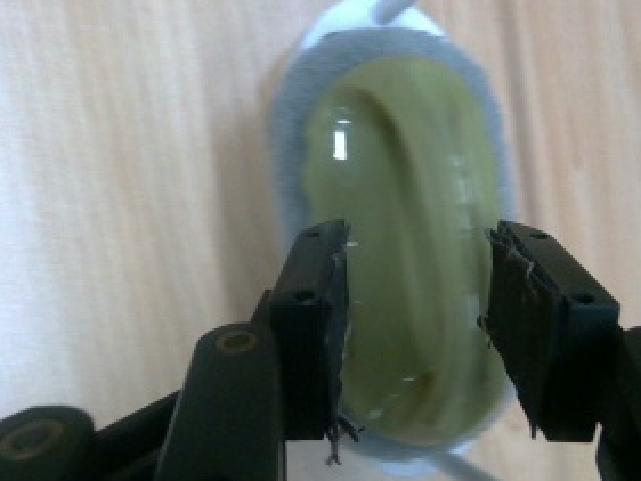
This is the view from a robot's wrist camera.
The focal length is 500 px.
<question>Let me know the depth of the spot at pixel (46,251). Roughly is fine.</question>
<answer>16cm</answer>
<question>Which would the camera see as farther away: the spot at pixel (99,21) or the spot at pixel (532,158)?</question>
<answer>the spot at pixel (532,158)</answer>
<question>Straight-line distance, the spot at pixel (99,21) to the spot at pixel (532,158)? Roughly is fine.</question>
<answer>18cm</answer>
<question>Check whether the distance from the camera to the spot at pixel (575,422) exceeds 10cm.</question>
<answer>no</answer>
